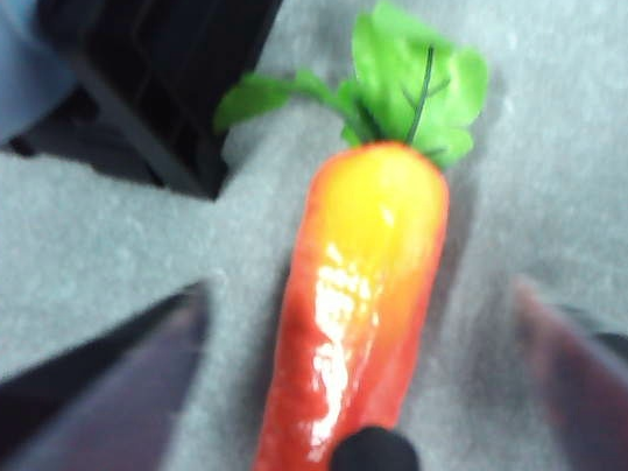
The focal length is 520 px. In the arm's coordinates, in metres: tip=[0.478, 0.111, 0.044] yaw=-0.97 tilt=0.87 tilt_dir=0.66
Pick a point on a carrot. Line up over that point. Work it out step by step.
Carrot: pixel (357, 297)
Going straight down, the gripper lands at: (365, 291)
Gap right in the picture ≈ -0.002 m
Gap up in the picture ≈ -0.005 m
Picture right, in the arm's axes = (cos(yaw), sin(yaw)) = (cos(-0.97), sin(-0.97)) = (0.565, -0.825)
Picture up, in the arm's axes = (-sin(yaw), cos(yaw)) = (0.825, 0.565)
Move = gap right * picture right + gap up * picture up = -0.002 * (0.565, -0.825) + (-0.005) * (0.825, 0.565) = (-0.005, -0.001) m
New position = tip + move = (0.478, 0.111) + (-0.005, -0.001) = (0.473, 0.110) m
Length of the move = sqrt((-0.005)^2 + (-0.001)^2) = 0.005 m
Lined up before moving (within 0.02 m)? 0.005 < 0.02, so yes
